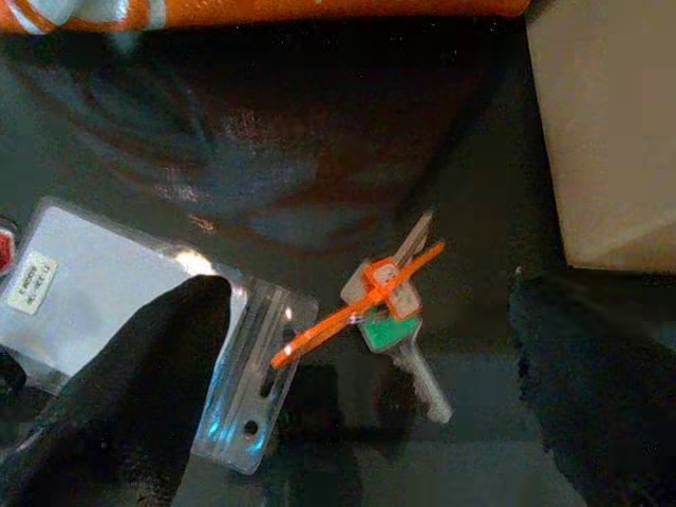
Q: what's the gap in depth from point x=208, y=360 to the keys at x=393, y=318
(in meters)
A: roughly 0.076 meters
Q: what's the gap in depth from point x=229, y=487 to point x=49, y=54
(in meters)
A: roughly 0.045 meters
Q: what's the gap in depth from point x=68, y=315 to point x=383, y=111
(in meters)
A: roughly 0.050 meters
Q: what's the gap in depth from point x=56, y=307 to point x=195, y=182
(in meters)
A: roughly 0.029 meters
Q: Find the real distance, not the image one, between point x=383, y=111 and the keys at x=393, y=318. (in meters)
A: roughly 0.096 meters
